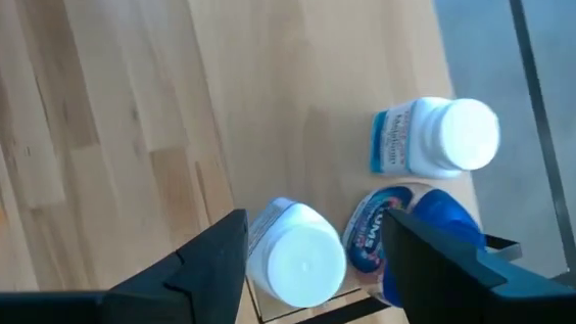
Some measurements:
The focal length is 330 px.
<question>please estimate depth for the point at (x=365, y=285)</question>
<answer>Around 20.1 centimetres</answer>
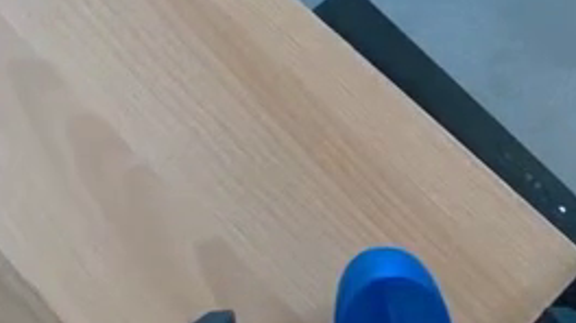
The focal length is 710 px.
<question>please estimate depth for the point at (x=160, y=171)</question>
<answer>Around 35.4 centimetres</answer>
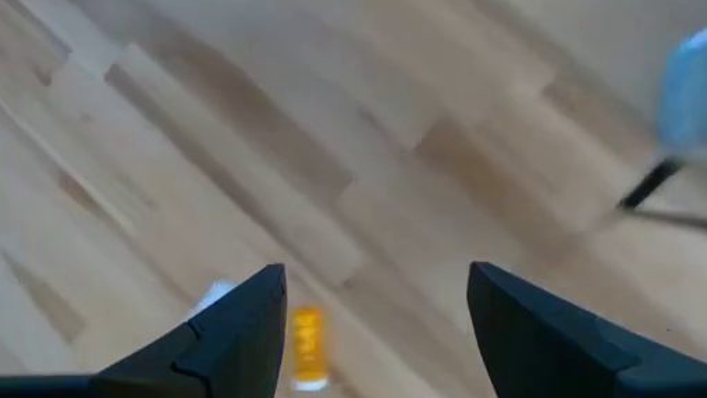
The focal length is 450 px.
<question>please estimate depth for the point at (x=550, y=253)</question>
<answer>Around 35.1 centimetres</answer>
